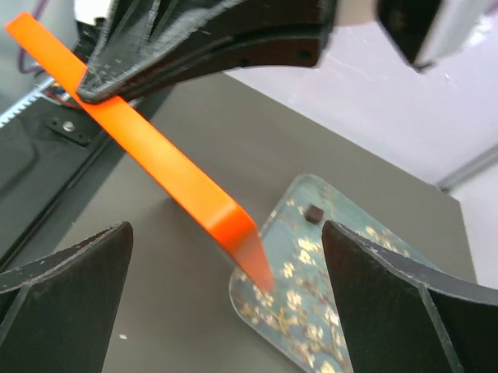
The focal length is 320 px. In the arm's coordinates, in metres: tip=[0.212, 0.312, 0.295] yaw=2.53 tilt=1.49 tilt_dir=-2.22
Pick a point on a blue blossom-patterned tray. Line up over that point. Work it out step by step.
Blue blossom-patterned tray: pixel (296, 316)
Where the gripper would land: (130, 337)
Error right in the picture ≈ 0.216 m
Error up in the picture ≈ 0.040 m
Picture right, in the arm's axes = (cos(yaw), sin(yaw)) = (cos(2.53), sin(2.53)) = (-0.819, 0.574)
Picture up, in the arm's axes = (-sin(yaw), cos(yaw)) = (-0.574, -0.819)
Move = error right * picture right + error up * picture up = 0.216 * (-0.819, 0.574) + 0.040 * (-0.574, -0.819) = (-0.200, 0.091) m
Target = tip + move = (0.212, 0.312) + (-0.200, 0.091) = (0.012, 0.403) m
Length of the move = sqrt((-0.200)^2 + 0.091^2) = 0.220 m
Lined up before moving (within 0.02 m)? 0.220 >= 0.02, so no
